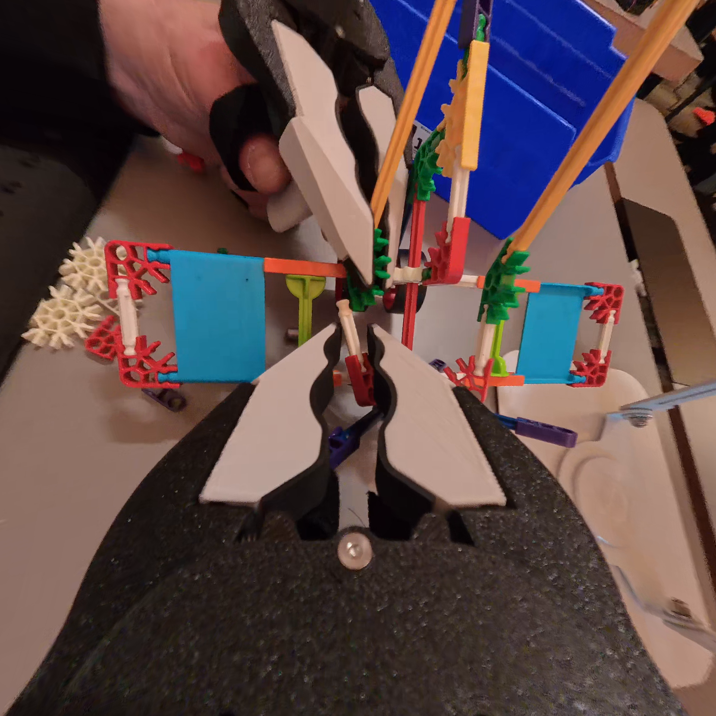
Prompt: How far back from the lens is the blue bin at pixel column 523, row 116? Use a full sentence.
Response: From the lens, the blue bin at pixel column 523, row 116 is about 211 mm away.

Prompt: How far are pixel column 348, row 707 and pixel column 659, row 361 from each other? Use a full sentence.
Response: Pixel column 348, row 707 and pixel column 659, row 361 sit about 424 mm from each other.

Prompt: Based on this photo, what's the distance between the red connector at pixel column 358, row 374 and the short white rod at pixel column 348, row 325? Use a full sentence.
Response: The estimated distance from the short white rod at pixel column 348, row 325 to the red connector at pixel column 358, row 374 is 22 mm.

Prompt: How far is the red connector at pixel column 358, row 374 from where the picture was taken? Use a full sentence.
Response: The red connector at pixel column 358, row 374 lies at roughly 133 mm from the camera.

